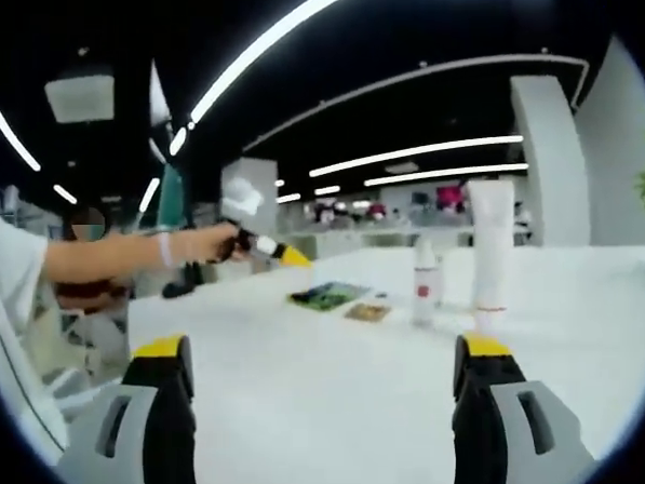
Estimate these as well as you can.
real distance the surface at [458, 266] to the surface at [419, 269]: 17 inches
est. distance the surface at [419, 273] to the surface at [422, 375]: 5 inches
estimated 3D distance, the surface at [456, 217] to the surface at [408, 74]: 114 inches
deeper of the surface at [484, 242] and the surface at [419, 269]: the surface at [419, 269]
